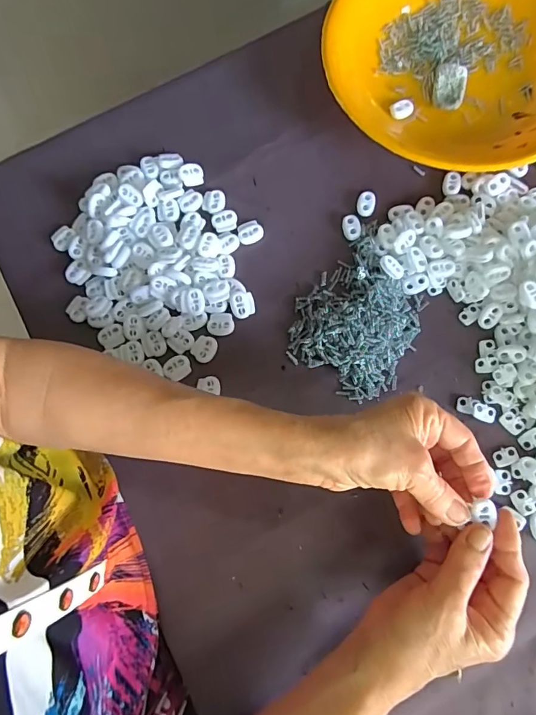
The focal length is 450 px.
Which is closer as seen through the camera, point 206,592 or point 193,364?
point 206,592

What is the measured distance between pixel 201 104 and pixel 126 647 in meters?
0.46

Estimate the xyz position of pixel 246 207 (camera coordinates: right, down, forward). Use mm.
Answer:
(-17, -131, 405)

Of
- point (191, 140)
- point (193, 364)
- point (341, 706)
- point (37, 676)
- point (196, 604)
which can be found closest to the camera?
point (37, 676)

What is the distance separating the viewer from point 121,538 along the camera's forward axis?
31.7 centimetres

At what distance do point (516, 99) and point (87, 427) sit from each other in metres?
0.45

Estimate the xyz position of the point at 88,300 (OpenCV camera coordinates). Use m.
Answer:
(-0.150, -0.047, 0.395)

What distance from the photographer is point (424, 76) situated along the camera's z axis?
1.362 feet

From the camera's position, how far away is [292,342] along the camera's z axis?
1.208 ft

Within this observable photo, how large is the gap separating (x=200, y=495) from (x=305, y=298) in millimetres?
180

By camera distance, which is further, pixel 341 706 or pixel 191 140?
pixel 191 140

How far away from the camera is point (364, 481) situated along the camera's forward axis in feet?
0.82

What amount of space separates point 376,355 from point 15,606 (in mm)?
274

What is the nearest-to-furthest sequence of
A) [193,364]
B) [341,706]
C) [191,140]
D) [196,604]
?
[341,706] → [196,604] → [193,364] → [191,140]

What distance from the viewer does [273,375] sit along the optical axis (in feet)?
1.21

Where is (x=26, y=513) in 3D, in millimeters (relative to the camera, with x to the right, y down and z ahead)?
(-134, 89, 258)

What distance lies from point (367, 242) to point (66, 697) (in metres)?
0.36

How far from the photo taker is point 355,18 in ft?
1.37

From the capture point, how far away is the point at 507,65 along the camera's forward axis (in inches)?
16.31

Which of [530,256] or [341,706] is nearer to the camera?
[341,706]

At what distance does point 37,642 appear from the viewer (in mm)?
227

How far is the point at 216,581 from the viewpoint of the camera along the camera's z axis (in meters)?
0.33

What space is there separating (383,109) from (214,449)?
341 millimetres
